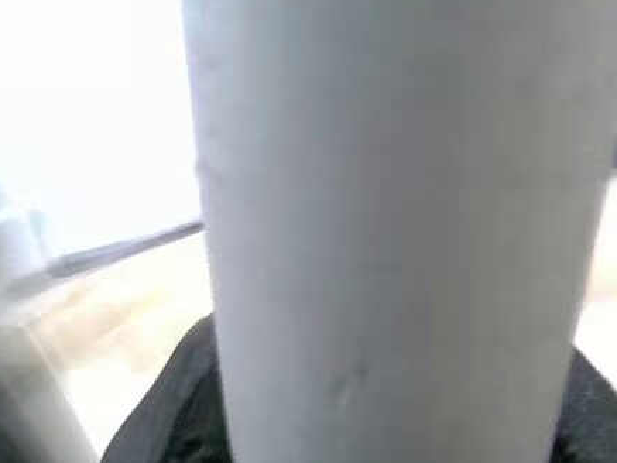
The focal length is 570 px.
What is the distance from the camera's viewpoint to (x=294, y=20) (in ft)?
0.144

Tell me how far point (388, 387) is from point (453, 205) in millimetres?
17

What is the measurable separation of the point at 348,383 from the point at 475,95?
2.7 centimetres

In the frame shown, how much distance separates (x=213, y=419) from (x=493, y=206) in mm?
38

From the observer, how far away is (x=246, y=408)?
5.4cm

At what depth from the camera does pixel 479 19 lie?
42mm

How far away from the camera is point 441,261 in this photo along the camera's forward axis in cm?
4.9

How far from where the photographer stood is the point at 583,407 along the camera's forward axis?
6.2 centimetres

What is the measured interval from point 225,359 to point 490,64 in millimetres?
36

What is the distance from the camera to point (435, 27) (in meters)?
0.042

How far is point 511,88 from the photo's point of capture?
0.044 metres

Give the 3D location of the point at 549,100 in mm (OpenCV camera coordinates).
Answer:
(19, -10, 46)

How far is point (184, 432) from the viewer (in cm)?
6.1

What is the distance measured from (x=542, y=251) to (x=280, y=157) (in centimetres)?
2.5

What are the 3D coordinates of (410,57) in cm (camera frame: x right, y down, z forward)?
(0.8, -1.3, 4.3)

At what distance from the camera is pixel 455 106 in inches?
1.75

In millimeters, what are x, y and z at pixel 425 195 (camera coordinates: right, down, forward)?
(10, -3, 47)
